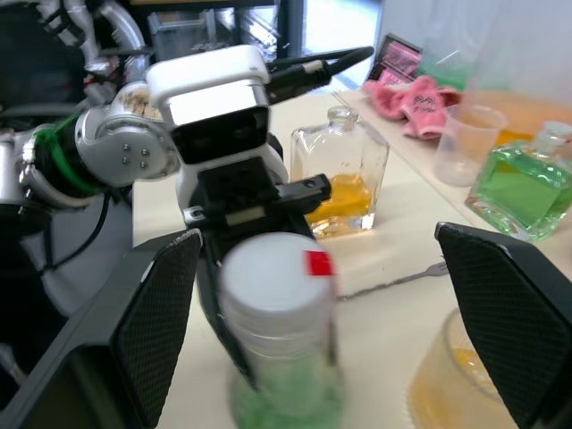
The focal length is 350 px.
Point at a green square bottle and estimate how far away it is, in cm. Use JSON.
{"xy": [521, 191], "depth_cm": 38.1}
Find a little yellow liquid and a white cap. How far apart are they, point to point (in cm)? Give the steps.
Little yellow liquid: at (340, 214), depth ≈ 38.0 cm
White cap: at (277, 299), depth ≈ 10.7 cm
Gap in the image plane ≈ 6.6 cm
Depth gap = 38.0 − 10.7 = 27.3 cm
Distance = √(gap in the image plane² + depth gap²) = √(6.6² + 27.3²) = 28.1 cm
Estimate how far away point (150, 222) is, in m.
0.41
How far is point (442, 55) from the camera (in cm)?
60.4
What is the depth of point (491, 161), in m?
0.41
